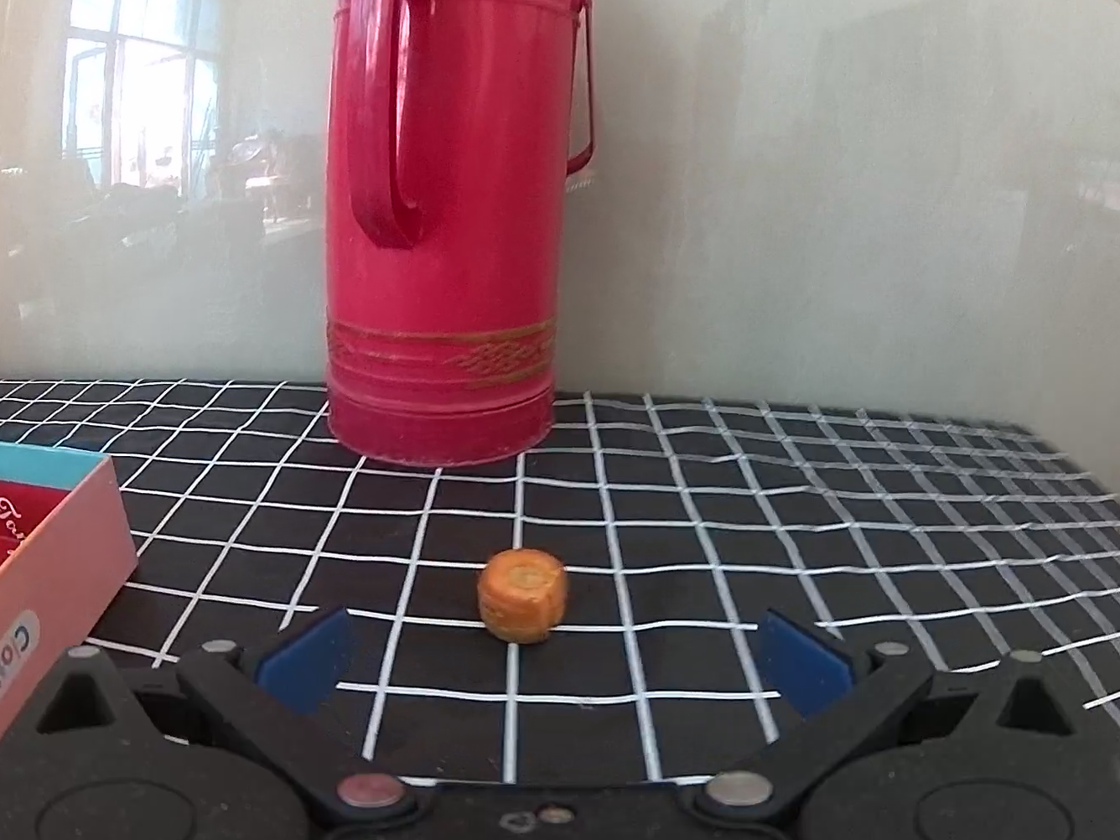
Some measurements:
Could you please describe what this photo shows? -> A black gripper with blue pads is open in front of a small orange chunk that looks like a piece of carrot, on a black cloth with white grid lines. A tall red flask with handles stands behind it against a pale, shiny wall. Part of an open pink and blue box is visible on the left.
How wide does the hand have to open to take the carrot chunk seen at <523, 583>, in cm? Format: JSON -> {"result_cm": 3.4}
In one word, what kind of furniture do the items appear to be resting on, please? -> Table
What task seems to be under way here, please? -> The gripper seems to be about to pick up the small orange chunk.
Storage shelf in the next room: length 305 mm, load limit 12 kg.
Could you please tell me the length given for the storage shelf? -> 305 mm
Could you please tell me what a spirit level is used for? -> A spirit level is used to check whether a surface is perfectly horizontal or vertical.
